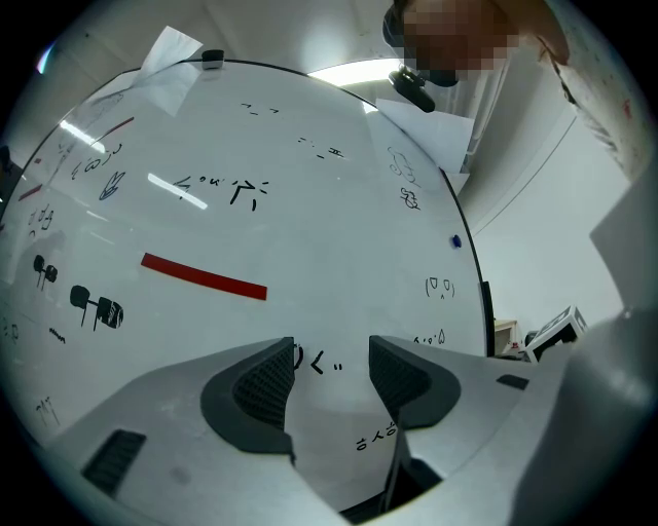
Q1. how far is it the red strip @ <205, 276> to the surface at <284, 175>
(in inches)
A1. 4.9 inches.

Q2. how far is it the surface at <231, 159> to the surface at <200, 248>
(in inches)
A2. 3.9 inches.

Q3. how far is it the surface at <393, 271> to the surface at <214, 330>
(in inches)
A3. 7.1 inches.

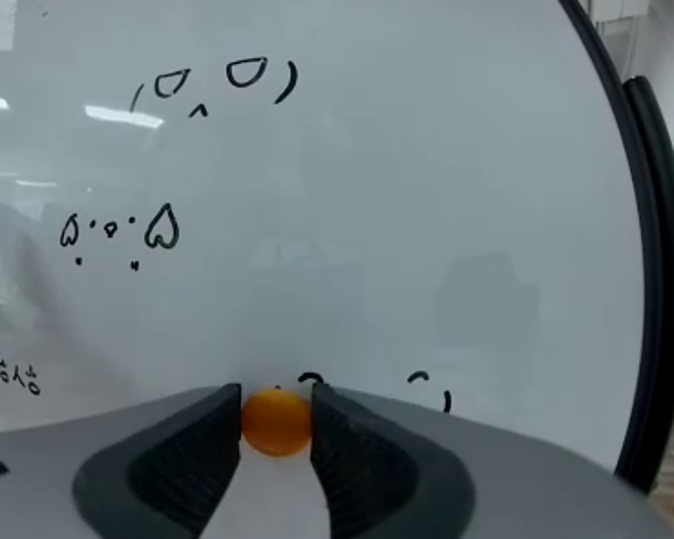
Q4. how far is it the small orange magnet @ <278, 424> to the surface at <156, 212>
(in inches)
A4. 4.3 inches.

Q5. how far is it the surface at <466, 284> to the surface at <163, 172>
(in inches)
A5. 5.6 inches.

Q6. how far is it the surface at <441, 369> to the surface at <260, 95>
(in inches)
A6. 5.6 inches.

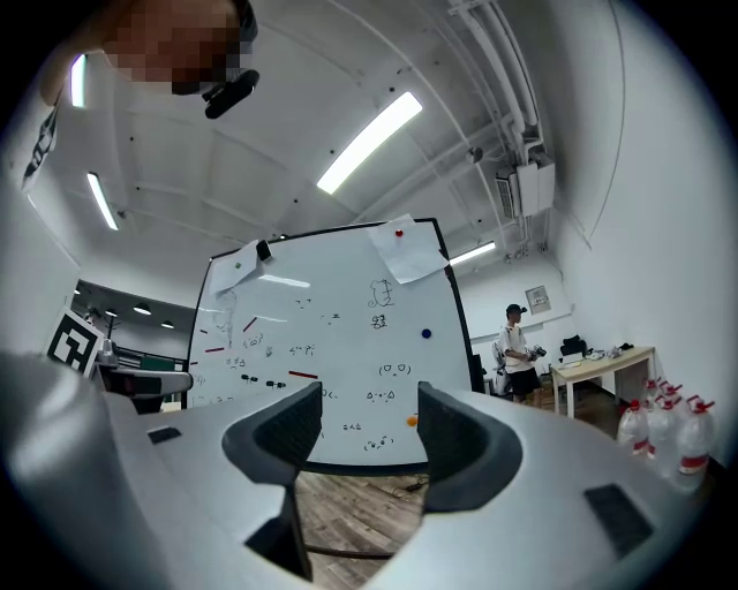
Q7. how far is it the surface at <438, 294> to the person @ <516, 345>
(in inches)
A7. 70.4 inches.

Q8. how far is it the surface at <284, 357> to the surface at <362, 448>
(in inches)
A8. 15.1 inches.

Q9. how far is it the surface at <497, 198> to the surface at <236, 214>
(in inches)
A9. 171.7 inches.

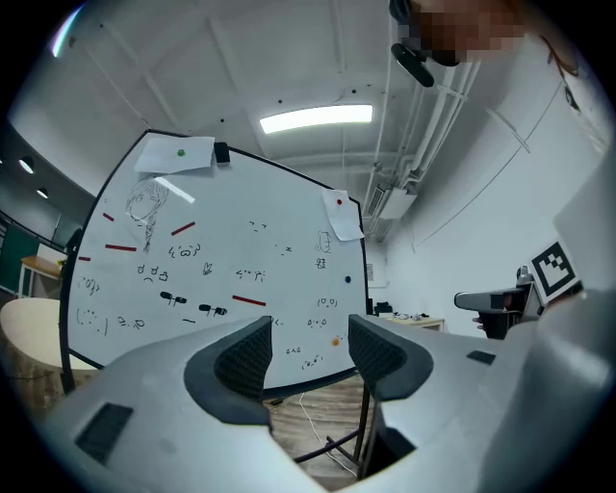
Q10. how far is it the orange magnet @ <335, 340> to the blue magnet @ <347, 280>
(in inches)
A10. 10.2 inches.

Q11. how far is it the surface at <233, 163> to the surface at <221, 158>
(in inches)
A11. 2.1 inches.

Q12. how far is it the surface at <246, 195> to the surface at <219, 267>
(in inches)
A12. 10.9 inches.

